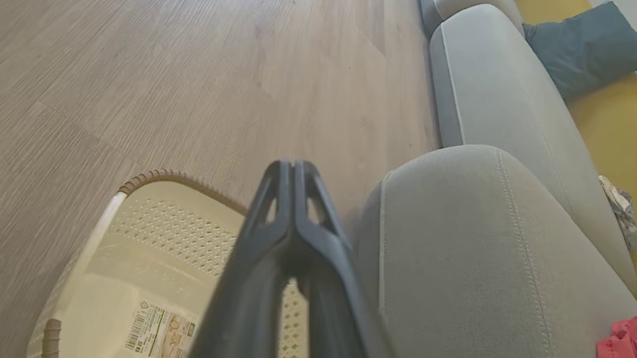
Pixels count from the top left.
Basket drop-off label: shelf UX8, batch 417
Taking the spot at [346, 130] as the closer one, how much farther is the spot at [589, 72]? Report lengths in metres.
0.66 meters
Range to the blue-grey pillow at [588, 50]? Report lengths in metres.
1.70 meters
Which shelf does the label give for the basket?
Shelf UX8
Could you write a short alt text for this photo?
A dark gripper hovers over a cream basket beside a light grey sofa.
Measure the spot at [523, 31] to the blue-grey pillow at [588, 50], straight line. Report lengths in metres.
0.31 meters
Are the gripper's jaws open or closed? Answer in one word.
Closed
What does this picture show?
It shows a gripper seen from above in a room with a wood-look floor, a cream plastic basket and a grey sofa with a few fabric items on it.
